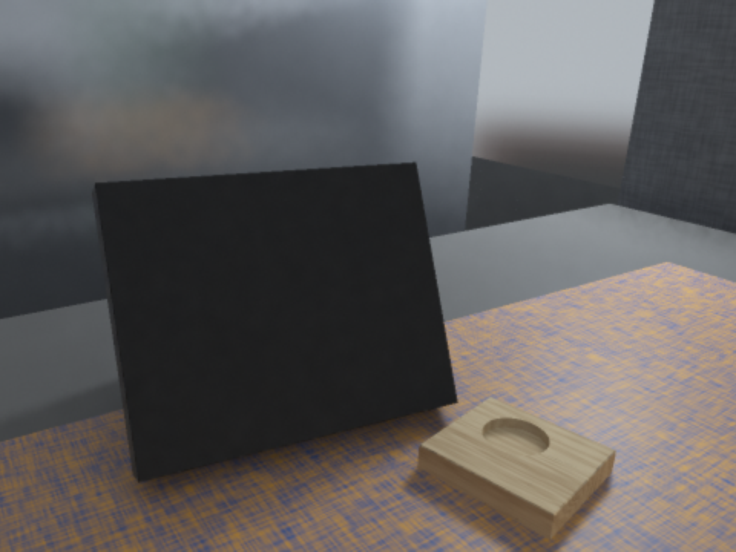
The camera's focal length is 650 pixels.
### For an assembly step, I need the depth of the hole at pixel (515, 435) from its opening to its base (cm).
0.5

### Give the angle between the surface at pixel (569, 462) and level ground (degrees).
0

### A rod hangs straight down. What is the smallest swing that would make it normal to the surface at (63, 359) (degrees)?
0

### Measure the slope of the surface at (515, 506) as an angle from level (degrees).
89

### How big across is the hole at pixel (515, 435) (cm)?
2.8

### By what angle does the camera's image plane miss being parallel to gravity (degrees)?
20

